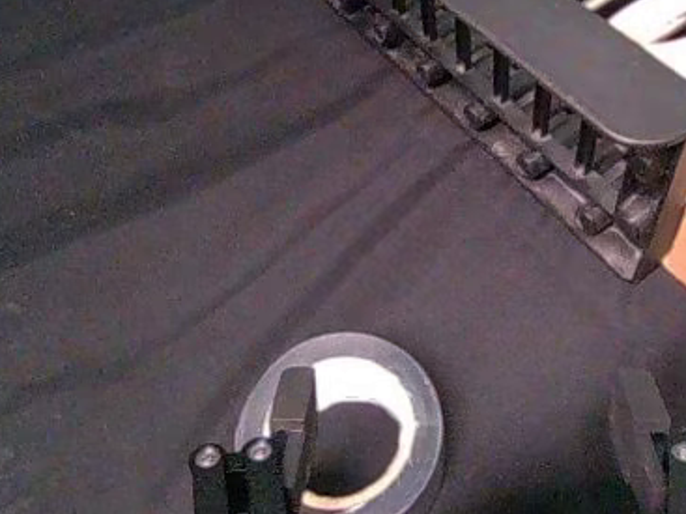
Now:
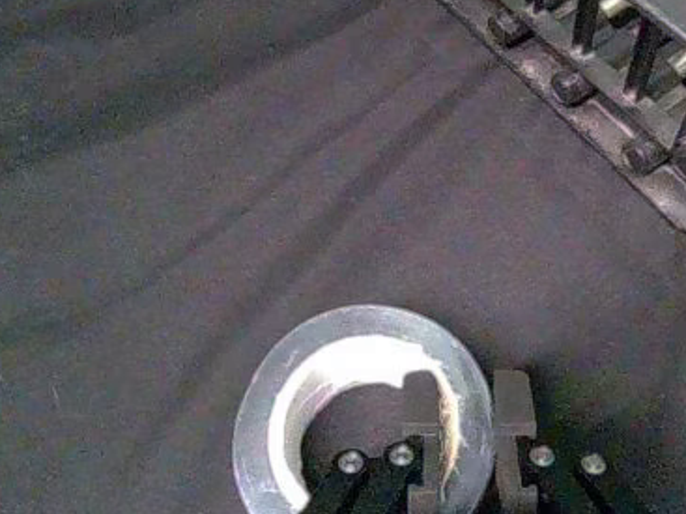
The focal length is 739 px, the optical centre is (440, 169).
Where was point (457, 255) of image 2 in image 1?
[440, 305]
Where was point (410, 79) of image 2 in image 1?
[399, 158]
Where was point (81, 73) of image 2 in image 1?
[119, 158]
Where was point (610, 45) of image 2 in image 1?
[563, 128]
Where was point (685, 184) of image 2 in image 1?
[628, 241]
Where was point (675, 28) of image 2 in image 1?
[598, 123]
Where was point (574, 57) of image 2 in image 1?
[534, 138]
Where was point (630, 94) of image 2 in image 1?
[580, 169]
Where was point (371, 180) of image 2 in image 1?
[368, 244]
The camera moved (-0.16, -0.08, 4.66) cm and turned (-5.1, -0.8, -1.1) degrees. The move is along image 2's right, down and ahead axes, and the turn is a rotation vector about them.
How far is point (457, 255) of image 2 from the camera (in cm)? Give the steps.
Same point in image 1: (440, 305)
Lens distortion: small
With the camera's turn undone = (440, 305) rotated by (5.1, 0.8, 1.1) degrees = (448, 238)
Disparity in y = 238 − 255 = -17 px
Pixels from centre = 238 − 169 = 69 px
Depth = (focal length × move down − pixels from centre × move ahead) ÷ disparity = (739 × (-0.08) − 69 × 4.66) ÷ (-17) = (-59.12 − 321.54) ÷ (-17) = -380.66 ÷ (-17) = 22.4 cm
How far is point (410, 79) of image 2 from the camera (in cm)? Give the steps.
Same point in image 1: (399, 158)
Lens distortion: small
With the camera's turn undone = (399, 158) rotated by (5.1, 0.8, 1.1) degrees = (410, 91)
Disparity in y = 91 − 79 = 12 px
Pixels from centre = 91 − 169 = -78 px
Depth = (focal length × move down − pixels from centre × move ahead) ÷ disparity = (739 × (-0.08) − (-78) × 4.66) ÷ 12 = (-59.12 − (-363.48)) ÷ 12 = 304.36 ÷ 12 = 25.4 cm
